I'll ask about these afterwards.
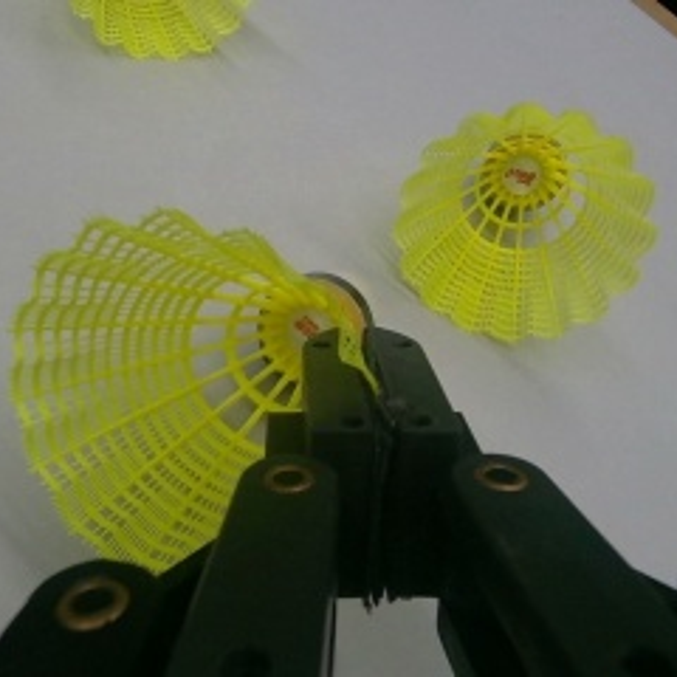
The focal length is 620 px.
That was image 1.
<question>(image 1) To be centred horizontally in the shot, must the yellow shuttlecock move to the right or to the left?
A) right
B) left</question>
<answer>B</answer>
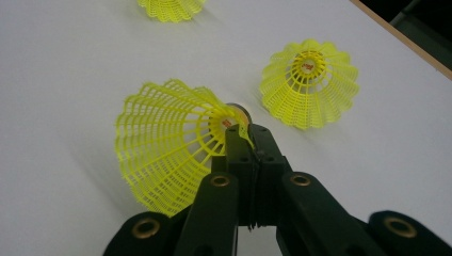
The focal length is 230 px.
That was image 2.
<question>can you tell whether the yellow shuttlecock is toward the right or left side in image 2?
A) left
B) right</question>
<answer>B</answer>
